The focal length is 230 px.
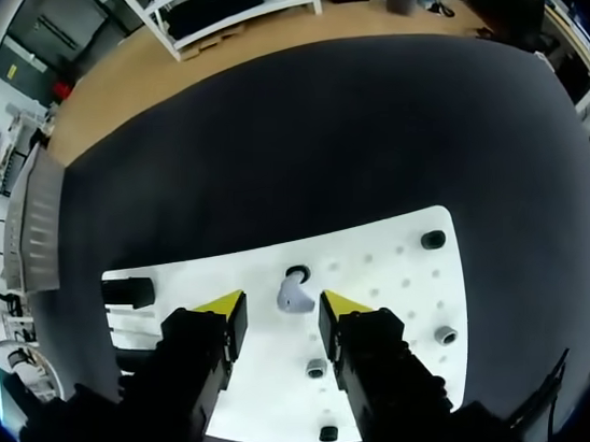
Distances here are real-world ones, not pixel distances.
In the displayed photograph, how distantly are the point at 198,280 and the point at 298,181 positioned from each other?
0.10 meters

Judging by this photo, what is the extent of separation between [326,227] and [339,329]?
72 mm

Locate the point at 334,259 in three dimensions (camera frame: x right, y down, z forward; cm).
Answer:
(2.3, 2.2, 13.0)

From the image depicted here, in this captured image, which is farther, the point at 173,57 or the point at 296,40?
the point at 173,57

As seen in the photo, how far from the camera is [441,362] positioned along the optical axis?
0.339 feet

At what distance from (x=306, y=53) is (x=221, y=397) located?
0.981 ft

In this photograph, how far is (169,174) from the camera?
173 mm

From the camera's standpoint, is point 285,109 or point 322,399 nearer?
point 322,399

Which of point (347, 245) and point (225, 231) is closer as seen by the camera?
point (347, 245)

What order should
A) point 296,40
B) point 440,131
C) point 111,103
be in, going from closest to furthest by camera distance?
point 440,131 < point 296,40 < point 111,103

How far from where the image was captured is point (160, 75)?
130.9 centimetres

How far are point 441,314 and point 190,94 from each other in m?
0.28

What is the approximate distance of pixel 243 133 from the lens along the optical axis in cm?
16.5

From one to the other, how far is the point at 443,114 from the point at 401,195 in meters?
0.08

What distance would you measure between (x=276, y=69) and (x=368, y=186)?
13.5cm

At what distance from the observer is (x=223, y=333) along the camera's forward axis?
72 millimetres

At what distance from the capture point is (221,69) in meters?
1.18

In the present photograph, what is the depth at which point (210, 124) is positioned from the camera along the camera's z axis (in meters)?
0.17

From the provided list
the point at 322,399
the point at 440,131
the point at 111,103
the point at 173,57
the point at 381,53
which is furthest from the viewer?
the point at 111,103

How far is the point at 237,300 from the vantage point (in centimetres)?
9.8

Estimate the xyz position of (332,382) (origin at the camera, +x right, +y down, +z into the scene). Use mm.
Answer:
(24, 102, 116)

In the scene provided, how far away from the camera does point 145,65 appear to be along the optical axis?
142.1 centimetres

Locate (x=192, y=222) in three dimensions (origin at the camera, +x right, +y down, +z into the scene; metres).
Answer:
(-0.077, 0.001, 0.160)
